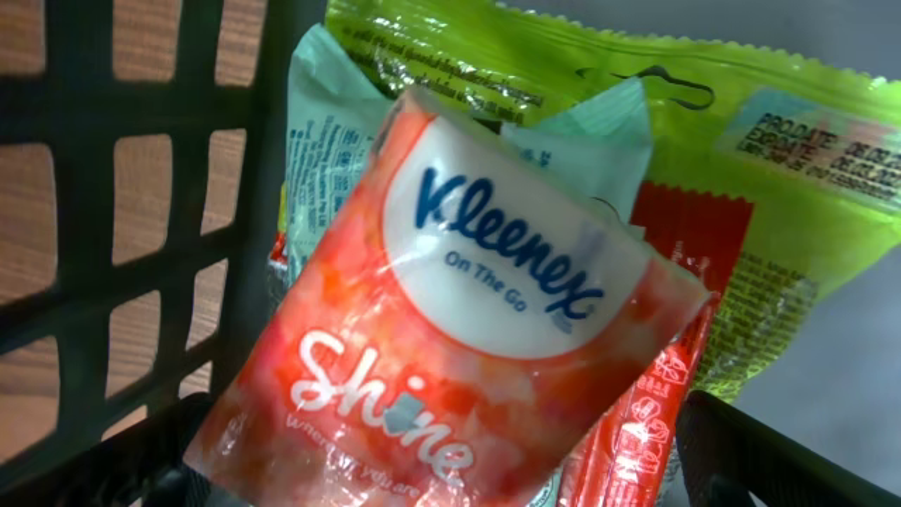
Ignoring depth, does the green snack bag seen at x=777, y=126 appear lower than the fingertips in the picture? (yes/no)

No.

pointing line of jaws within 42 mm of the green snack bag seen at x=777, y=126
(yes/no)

No.

